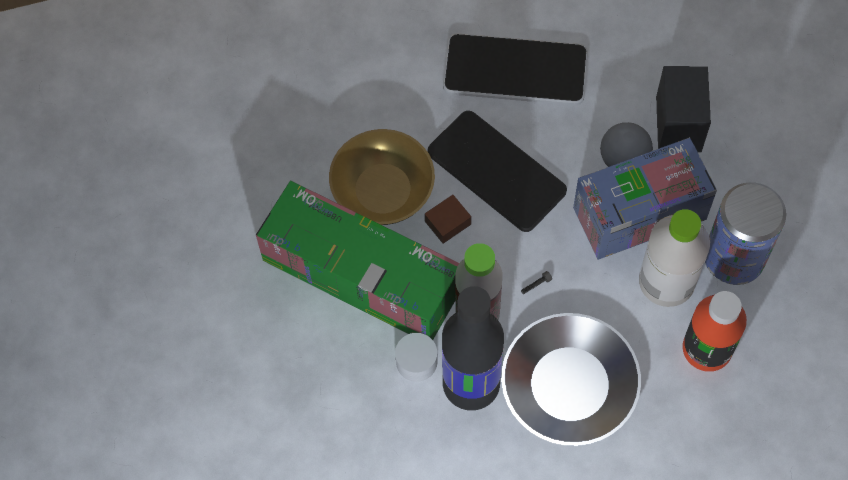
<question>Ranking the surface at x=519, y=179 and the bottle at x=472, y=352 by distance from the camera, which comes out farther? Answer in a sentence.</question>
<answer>The more distant is the surface at x=519, y=179.</answer>
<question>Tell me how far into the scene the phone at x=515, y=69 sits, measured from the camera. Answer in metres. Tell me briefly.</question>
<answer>Close to 1.79 meters.</answer>
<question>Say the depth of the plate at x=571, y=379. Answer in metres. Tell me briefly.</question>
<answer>Roughly 1.64 meters.</answer>
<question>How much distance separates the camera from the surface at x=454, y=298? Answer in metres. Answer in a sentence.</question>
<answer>It's 1.67 meters away.</answer>
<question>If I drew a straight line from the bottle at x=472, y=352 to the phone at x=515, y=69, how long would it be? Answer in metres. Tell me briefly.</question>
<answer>Somewhere around 0.42 meters.</answer>
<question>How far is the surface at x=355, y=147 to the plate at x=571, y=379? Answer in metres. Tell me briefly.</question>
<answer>Around 0.35 meters, point to point.</answer>
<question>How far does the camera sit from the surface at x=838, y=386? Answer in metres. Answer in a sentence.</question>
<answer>It's 1.64 meters away.</answer>
